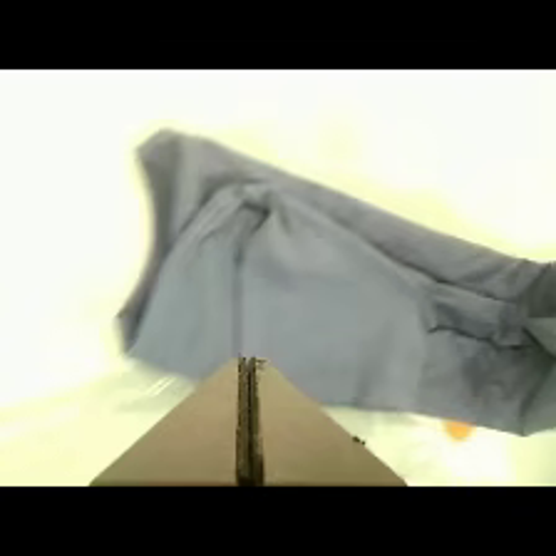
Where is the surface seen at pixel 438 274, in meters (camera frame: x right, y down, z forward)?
(0.154, -0.012, 0.513)

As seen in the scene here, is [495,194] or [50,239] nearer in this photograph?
[50,239]

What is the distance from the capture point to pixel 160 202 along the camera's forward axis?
0.411 metres

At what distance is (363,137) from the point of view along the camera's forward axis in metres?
0.477

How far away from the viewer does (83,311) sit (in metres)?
0.394

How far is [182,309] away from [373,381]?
0.175m

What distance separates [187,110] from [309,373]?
0.710 ft

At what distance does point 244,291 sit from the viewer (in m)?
0.440

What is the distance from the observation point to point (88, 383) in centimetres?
39.7

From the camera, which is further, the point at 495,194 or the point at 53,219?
the point at 495,194

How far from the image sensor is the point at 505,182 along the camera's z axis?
541 millimetres

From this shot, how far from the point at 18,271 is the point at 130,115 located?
0.413ft

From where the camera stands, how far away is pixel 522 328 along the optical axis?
21.35 inches

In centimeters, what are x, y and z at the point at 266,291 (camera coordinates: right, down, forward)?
(0.6, 0.3, 44.8)

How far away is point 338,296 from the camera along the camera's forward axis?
0.474 metres

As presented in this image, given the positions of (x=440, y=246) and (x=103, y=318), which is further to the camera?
(x=440, y=246)

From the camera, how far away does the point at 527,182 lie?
55.3 centimetres

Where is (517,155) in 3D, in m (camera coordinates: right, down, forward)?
(0.237, -0.122, 0.546)

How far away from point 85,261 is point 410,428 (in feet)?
0.989

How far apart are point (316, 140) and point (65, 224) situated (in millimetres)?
198

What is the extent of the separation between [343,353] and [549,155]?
285 millimetres
